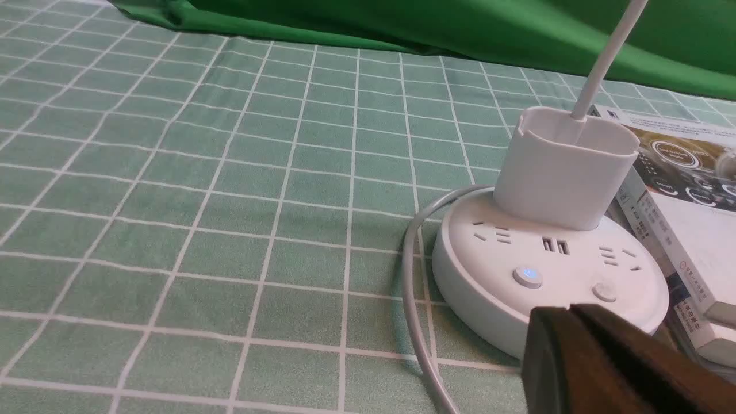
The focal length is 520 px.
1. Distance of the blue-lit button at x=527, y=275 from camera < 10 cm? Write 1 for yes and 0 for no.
0
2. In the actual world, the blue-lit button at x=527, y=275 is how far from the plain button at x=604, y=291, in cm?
approx. 4.3 cm
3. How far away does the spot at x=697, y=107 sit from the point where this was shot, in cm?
approx. 61.4 cm
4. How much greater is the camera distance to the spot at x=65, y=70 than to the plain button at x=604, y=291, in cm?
approx. 20.2 cm
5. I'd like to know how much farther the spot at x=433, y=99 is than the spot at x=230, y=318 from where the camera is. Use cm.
approx. 25.2 cm
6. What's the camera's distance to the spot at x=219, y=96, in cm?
approx. 48.2 cm
